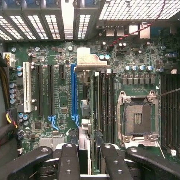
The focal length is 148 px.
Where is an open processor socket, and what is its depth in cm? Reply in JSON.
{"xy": [137, 120], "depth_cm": 27.0}
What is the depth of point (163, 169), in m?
0.082
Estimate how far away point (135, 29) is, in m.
0.239
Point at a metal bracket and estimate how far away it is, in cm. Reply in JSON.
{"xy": [86, 62], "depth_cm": 12.8}
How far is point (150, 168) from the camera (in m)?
0.090
